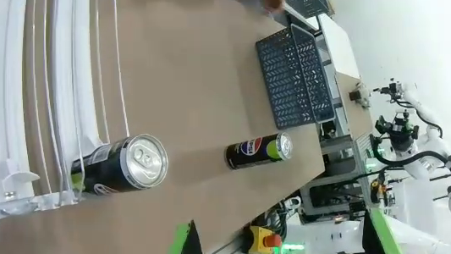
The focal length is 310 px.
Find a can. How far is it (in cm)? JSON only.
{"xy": [274, 147], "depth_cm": 59.4}
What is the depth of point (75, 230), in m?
0.330
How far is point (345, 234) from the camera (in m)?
0.919
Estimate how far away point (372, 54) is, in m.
3.920
